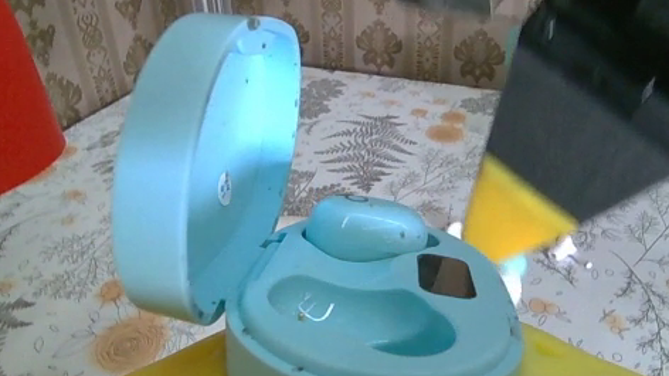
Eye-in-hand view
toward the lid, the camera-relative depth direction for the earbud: closer
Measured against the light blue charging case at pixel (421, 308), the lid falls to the left in the image.
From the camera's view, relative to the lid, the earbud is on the right.
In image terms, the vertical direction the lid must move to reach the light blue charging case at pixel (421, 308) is down.
